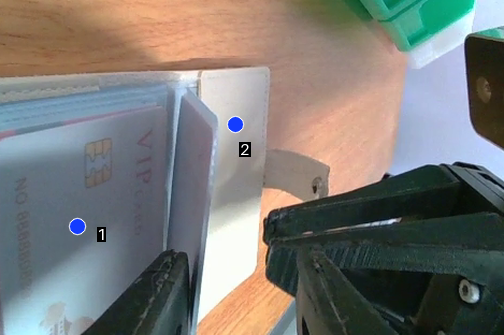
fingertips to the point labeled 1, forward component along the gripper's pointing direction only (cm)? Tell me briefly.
0.6 centimeters forward.

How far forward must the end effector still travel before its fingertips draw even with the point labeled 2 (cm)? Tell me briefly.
Estimated 8.4 centimeters.

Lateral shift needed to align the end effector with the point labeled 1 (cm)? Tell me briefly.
3.9 centimeters left, roughly.

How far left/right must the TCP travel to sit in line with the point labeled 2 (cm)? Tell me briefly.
It's 0.4 centimeters left.

